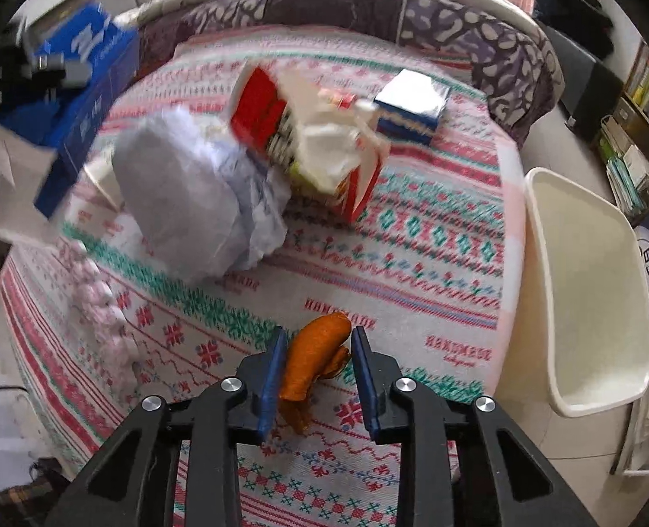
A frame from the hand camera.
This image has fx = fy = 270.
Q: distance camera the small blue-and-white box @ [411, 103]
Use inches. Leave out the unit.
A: 7.5
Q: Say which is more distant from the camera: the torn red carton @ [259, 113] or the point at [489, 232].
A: point at [489, 232]
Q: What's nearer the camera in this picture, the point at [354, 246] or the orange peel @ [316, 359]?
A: orange peel @ [316, 359]
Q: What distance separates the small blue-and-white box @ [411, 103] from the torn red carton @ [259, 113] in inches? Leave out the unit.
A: 5.8
